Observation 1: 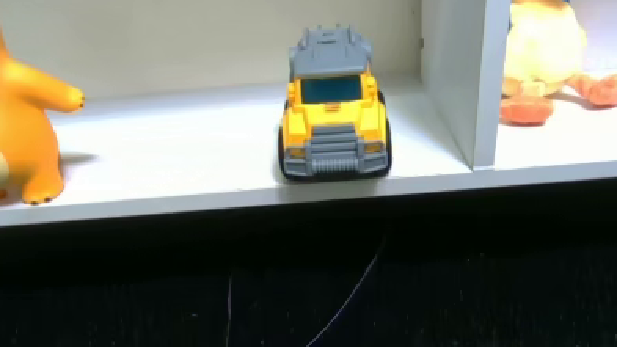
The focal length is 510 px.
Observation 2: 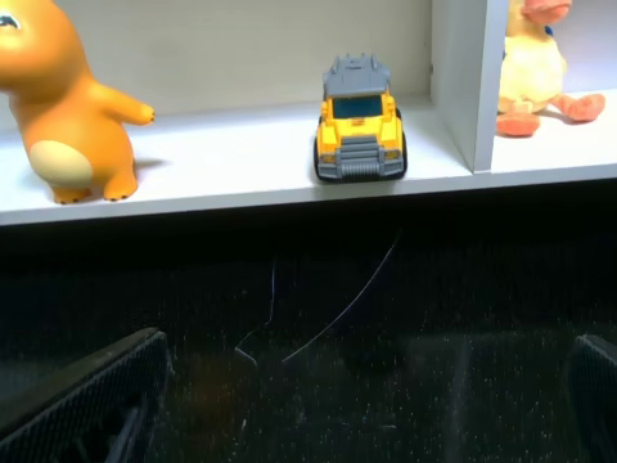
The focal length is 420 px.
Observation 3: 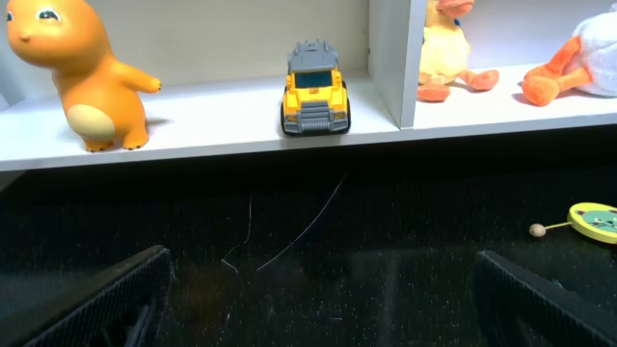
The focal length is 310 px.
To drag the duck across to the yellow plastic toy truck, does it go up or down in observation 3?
Down
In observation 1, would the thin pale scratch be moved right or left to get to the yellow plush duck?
Right
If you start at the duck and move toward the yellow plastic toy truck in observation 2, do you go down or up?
Down
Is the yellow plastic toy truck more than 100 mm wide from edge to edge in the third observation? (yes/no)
No
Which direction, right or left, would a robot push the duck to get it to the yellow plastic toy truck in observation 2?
Left
